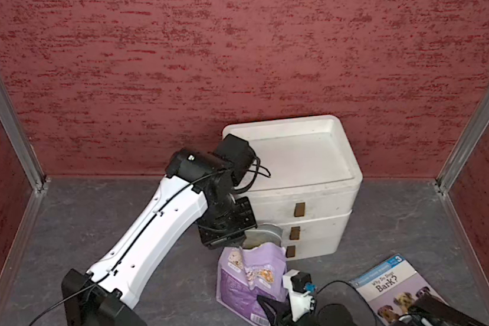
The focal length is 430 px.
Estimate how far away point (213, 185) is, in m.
0.59
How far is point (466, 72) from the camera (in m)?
1.00
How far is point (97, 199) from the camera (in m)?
1.19
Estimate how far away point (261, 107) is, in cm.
108.3
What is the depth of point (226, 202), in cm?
68.1
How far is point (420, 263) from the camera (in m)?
1.06
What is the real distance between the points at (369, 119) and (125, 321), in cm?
86.4
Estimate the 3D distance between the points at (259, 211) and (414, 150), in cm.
57.2
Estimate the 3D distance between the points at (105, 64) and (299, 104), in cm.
48.0
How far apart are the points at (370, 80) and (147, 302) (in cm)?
74.3
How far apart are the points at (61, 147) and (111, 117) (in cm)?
19.6
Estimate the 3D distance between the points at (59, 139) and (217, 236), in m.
0.66
